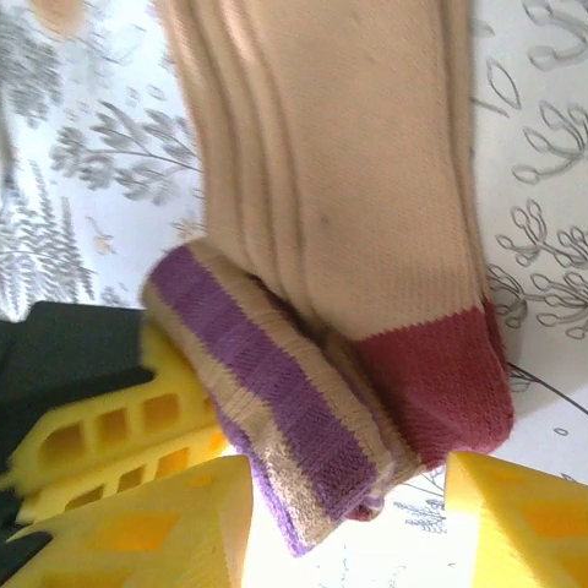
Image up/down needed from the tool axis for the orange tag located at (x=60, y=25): up
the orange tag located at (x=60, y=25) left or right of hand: left
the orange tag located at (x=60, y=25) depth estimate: 18 centimetres
